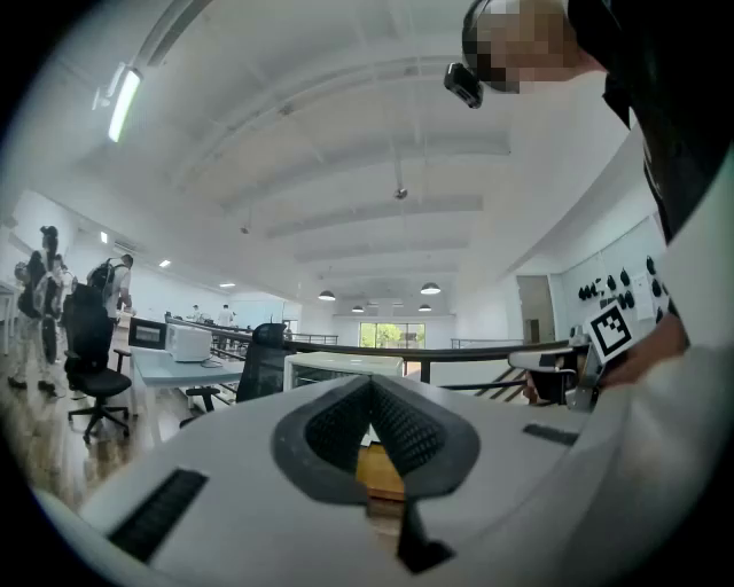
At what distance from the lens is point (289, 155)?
84.30 inches

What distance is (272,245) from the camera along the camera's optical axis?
15.025 ft

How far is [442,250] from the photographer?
4.506 metres

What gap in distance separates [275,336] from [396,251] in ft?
13.885

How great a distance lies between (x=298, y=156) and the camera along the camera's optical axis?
2.186 meters

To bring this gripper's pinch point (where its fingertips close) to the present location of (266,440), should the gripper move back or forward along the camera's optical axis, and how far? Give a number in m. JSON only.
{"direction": "back", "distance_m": 0.065}

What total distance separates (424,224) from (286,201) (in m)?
3.093

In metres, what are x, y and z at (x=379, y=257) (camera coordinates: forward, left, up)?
(5.201, -0.335, 1.059)

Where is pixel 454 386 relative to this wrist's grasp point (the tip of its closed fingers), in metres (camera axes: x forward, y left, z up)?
(0.737, -0.481, -0.485)

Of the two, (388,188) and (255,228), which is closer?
(388,188)

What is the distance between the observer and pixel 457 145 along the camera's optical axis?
6.041 ft

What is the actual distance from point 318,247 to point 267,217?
165.7cm

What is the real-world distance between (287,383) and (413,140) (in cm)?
296.0

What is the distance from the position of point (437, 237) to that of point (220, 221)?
5280 millimetres

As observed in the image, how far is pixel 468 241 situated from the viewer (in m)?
4.268

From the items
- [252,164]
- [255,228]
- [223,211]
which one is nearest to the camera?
[252,164]

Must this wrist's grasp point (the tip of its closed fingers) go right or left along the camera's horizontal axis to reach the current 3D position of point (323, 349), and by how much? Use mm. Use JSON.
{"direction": "left", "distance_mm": 289}

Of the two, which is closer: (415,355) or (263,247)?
(415,355)

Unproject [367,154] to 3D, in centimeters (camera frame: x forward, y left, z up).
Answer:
(221.4, 0.7, 209.2)

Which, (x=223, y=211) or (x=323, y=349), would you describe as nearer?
(x=323, y=349)

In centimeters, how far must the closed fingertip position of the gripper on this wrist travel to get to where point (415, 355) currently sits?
93.2

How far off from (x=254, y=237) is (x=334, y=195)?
2547 mm

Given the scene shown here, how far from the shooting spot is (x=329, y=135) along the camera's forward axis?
1.889 metres

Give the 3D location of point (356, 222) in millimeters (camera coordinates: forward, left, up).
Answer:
(3868, 279, 1614)

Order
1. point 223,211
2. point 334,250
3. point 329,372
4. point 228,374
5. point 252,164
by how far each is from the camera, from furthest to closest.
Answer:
point 334,250 → point 223,211 → point 252,164 → point 228,374 → point 329,372

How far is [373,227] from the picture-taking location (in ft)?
13.134

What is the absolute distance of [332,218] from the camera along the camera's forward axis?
3767 mm
